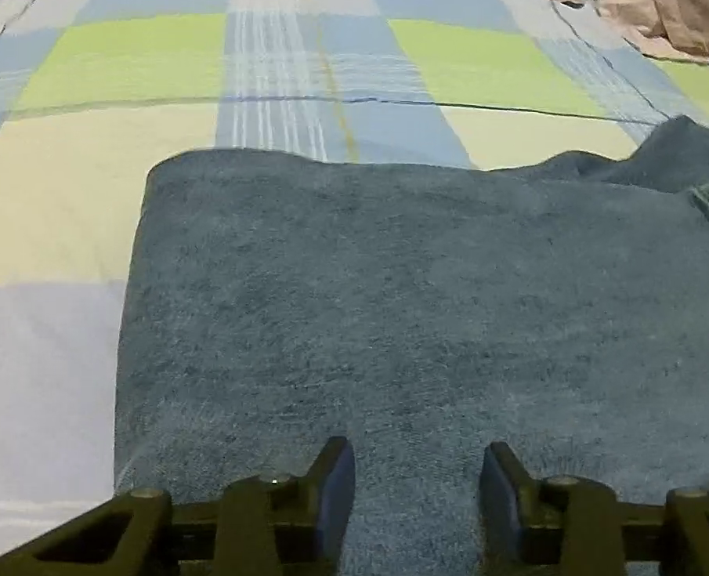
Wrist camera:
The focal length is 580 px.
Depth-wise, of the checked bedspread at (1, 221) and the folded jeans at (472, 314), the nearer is the folded jeans.
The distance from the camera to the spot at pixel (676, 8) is 0.571 meters.
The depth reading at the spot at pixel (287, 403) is 0.158 meters.
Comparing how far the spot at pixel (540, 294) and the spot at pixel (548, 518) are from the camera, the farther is the spot at pixel (540, 294).
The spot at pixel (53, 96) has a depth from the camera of 0.361 meters.
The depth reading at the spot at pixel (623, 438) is 0.163 meters.
